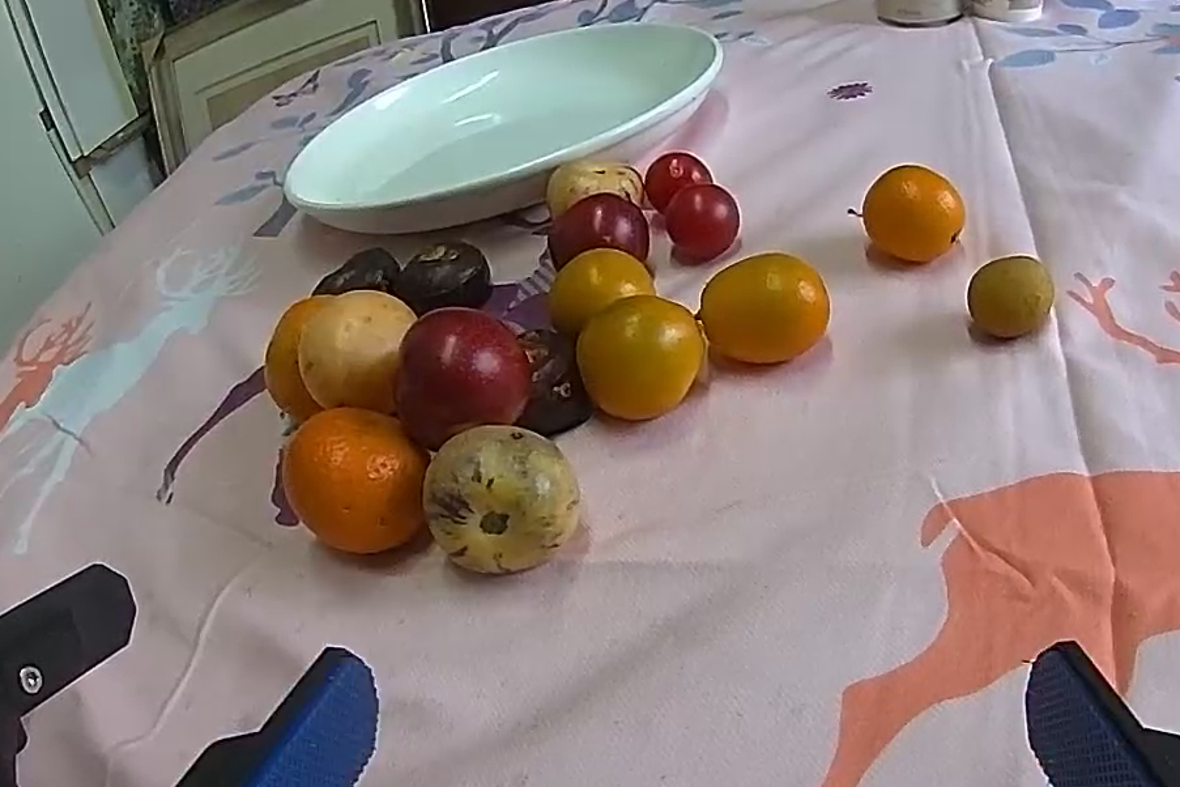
For the tan round fruit seen at (501,486), the width is 4.1 centimetres.
Seen from the camera, the white plate lies at a depth of 45.6 centimetres.
Along the camera's viewing axis, the tan round fruit seen at (501,486) is 19.5 centimetres out.
The range from the camera to the orange seen at (348,463) is 20.8 centimetres.
